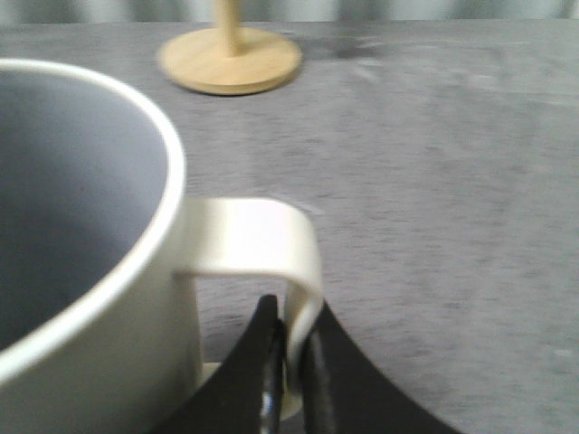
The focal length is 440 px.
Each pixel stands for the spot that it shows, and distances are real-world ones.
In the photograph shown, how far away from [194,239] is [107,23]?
1.748 feet

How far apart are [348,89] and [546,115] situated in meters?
0.16

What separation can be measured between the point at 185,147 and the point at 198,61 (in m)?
0.12

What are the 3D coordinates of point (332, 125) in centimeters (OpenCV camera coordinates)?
(3.5, -6.3, 34.3)

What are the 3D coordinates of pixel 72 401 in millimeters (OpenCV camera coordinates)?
(-31, 29, 66)

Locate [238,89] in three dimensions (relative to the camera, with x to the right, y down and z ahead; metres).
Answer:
(-0.041, -0.099, 0.377)

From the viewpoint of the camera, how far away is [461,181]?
28.9cm

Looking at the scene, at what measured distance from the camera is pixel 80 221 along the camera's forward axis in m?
0.13

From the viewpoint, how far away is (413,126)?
34.2cm

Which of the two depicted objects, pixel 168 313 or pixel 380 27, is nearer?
pixel 168 313

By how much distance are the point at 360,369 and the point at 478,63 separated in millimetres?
426

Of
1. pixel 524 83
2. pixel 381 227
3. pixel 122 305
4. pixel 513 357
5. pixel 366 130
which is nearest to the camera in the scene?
pixel 122 305

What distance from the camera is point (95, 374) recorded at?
6.7 centimetres

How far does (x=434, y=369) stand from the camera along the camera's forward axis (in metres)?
0.19

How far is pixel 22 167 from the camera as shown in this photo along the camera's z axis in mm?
113

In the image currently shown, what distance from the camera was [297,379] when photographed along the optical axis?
0.10 m

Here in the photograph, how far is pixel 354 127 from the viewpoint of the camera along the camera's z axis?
0.34 metres

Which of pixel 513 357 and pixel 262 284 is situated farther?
pixel 262 284

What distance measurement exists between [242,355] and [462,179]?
0.803ft

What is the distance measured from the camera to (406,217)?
0.26 m

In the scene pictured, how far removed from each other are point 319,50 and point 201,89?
0.474 feet

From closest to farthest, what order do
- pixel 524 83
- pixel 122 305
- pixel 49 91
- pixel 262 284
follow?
pixel 122 305, pixel 49 91, pixel 262 284, pixel 524 83

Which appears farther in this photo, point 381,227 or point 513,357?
point 381,227
